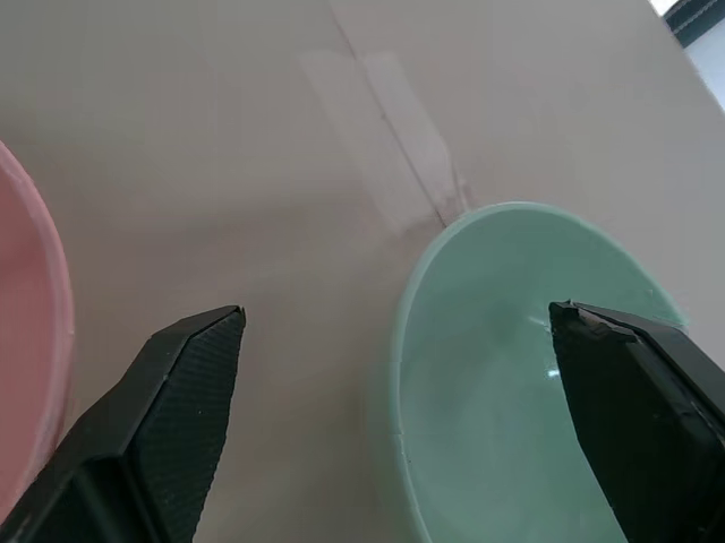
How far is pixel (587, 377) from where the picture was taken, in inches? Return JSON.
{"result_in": 3.3}

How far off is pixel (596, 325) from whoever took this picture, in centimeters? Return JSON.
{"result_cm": 8.2}

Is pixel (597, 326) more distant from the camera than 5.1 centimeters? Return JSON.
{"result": true}

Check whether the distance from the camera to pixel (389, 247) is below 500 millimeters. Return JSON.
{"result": true}

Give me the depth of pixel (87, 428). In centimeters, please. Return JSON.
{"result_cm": 6.0}

